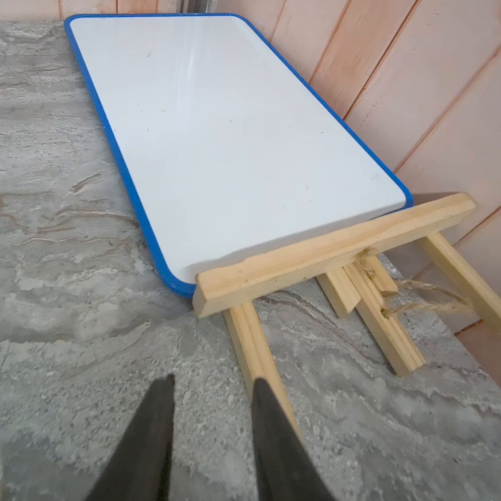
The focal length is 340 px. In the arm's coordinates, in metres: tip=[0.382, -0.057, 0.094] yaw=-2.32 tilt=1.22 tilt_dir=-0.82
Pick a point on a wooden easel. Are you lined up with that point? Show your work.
Wooden easel: pixel (335, 256)
Going straight down, the gripper lands at: (182, 451)
Offset right in the image: about 0.080 m
Offset up in the image: about 0.086 m
Image right, in the arm's axes = (cos(yaw), sin(yaw)) = (cos(-2.32), sin(-2.32)) = (-0.681, -0.732)
Image up, in the arm's axes = (-sin(yaw), cos(yaw)) = (0.732, -0.681)
Move = offset right * image right + offset up * image up = 0.080 * (-0.681, -0.732) + 0.086 * (0.732, -0.681) = (0.008, -0.117) m
New position = tip + move = (0.382, -0.057) + (0.008, -0.117) = (0.390, -0.174) m
Length of the move = sqrt(0.008^2 + (-0.117)^2) = 0.117 m
Lined up (within 0.02 m)? 0.117 >= 0.02, so no
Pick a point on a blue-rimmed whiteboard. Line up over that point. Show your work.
Blue-rimmed whiteboard: pixel (234, 139)
Going straight down, the gripper lands at: (182, 451)
Offset right in the image: about 0.026 m
Offset up in the image: about 0.195 m
Image right, in the arm's axes = (cos(yaw), sin(yaw)) = (cos(-2.32), sin(-2.32)) = (-0.681, -0.732)
Image up, in the arm's axes = (-sin(yaw), cos(yaw)) = (0.732, -0.681)
Move = offset right * image right + offset up * image up = 0.026 * (-0.681, -0.732) + 0.195 * (0.732, -0.681) = (0.125, -0.152) m
New position = tip + move = (0.382, -0.057) + (0.125, -0.152) = (0.507, -0.209) m
Length of the move = sqrt(0.125^2 + (-0.152)^2) = 0.197 m
Already lined up (within 0.02 m)? 0.197 >= 0.02, so no
